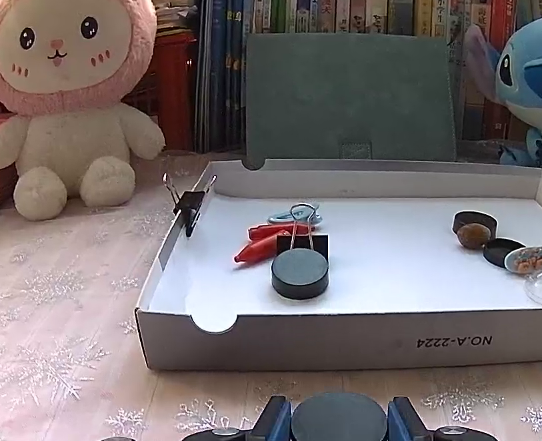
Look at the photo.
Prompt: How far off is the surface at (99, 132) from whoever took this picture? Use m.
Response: About 0.438 m

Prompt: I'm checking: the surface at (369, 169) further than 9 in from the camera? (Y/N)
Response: Y

